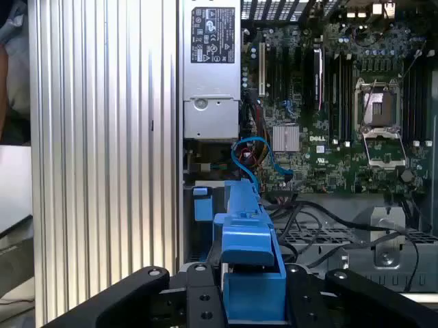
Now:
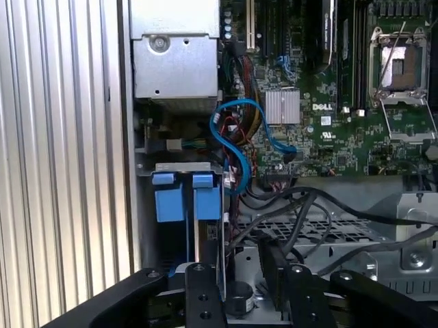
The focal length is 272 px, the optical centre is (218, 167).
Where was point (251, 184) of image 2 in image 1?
[261, 197]
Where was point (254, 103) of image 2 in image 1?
[263, 140]
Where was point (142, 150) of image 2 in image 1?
[185, 171]
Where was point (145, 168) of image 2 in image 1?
[186, 183]
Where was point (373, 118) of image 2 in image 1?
[358, 148]
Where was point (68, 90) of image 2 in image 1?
[123, 122]
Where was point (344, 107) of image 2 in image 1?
[334, 139]
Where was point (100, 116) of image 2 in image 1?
[146, 142]
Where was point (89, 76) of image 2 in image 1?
[138, 112]
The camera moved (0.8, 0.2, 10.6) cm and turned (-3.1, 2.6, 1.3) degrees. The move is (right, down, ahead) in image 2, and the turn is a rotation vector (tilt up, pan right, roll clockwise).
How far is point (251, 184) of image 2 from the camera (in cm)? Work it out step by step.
Match in image 1: (261, 197)
Lens distortion: small
Without the rotation = (261, 197) rotated by (3.1, -2.6, -1.3) degrees = (249, 181)
Disparity in y = 181 - 184 = -3 px, too small to triangulate
Depth ≈ 36.3 cm
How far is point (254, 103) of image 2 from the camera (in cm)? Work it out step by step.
Match in image 1: (263, 140)
Lens distortion: small
Without the rotation = (263, 140) rotated by (3.1, -2.6, -1.3) degrees = (250, 124)
Disparity in y = 124 - 103 = 21 px
Pixels from centre = 124 - 167 = -43 px
Depth = (focal length · move down - pixels from centre · move ahead) / disparity = (272 · 0.2 - (-43) · 10.6) / 21 = (54.4 - (-455.8)) / 21 = 510.2 / 21 = 24.3 cm
